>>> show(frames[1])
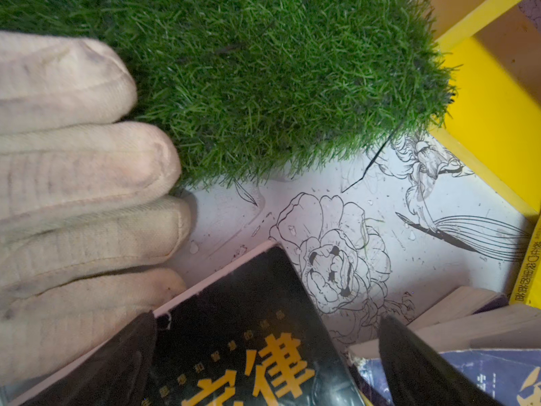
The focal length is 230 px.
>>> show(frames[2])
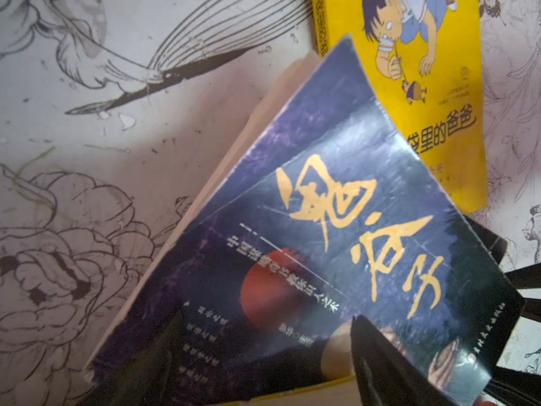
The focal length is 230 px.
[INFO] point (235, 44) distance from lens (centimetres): 12.9
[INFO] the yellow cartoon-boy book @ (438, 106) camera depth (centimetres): 17.1
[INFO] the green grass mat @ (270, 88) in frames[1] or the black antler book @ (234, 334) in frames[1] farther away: green grass mat
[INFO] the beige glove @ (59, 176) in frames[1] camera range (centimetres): 9.3
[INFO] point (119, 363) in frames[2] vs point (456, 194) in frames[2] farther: point (456, 194) in frames[2]
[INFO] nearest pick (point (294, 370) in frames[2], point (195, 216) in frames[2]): point (195, 216) in frames[2]
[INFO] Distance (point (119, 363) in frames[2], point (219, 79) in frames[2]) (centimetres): 13.2
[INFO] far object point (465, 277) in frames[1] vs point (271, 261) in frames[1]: point (465, 277) in frames[1]
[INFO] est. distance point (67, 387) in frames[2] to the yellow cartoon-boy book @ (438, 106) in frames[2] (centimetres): 27.2
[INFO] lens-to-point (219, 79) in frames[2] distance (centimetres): 12.6
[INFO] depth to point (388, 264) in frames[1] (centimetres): 18.4
